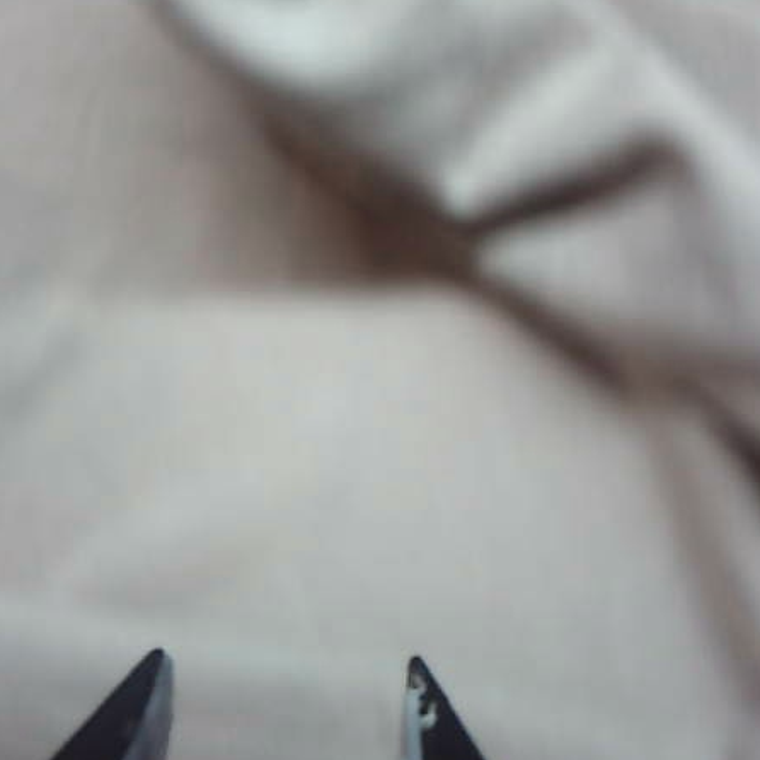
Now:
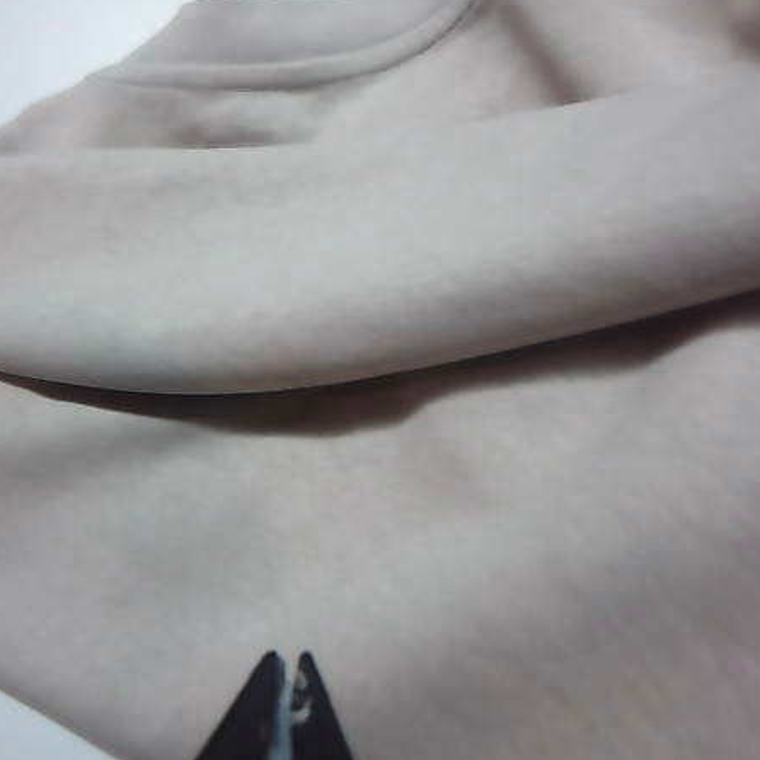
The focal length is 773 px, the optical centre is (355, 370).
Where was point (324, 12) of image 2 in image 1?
out of view
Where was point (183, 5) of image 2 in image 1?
out of view
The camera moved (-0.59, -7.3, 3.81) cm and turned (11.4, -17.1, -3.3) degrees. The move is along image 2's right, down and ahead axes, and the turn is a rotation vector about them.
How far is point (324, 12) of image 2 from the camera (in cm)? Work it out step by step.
Match in image 1: out of view, so can't triangulate
Depth ≈ 25.7 cm
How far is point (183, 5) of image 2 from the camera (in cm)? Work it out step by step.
Match in image 1: out of view, so can't triangulate
Depth ≈ 30.1 cm
